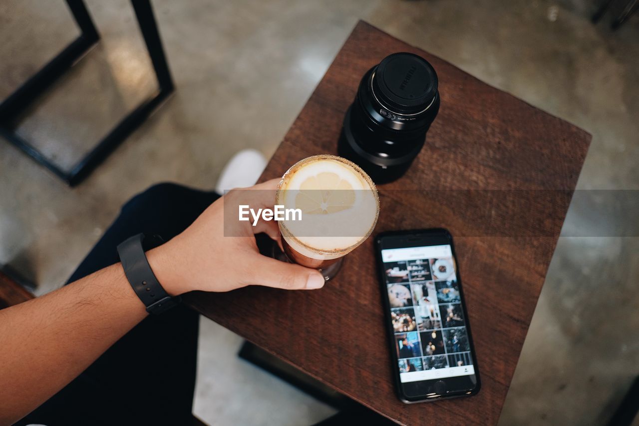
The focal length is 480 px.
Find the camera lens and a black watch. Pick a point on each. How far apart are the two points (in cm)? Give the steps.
Camera lens: pixel (391, 116), depth ≈ 34.3 cm
Black watch: pixel (144, 276), depth ≈ 38.1 cm
Gap in the image plane ≈ 22.3 cm
Depth gap = 38.1 - 34.3 = 3.8 cm
Distance = sqrt(gap in the image plane^2 + depth gap^2) = sqrt(22.3^2 + 3.8^2) = 22.6 cm
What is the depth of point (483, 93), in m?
0.47
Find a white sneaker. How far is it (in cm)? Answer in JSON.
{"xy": [241, 171], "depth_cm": 73.5}
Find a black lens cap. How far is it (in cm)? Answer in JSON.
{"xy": [405, 83], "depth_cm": 33.8}
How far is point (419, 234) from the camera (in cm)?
41.5
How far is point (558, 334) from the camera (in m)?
0.72
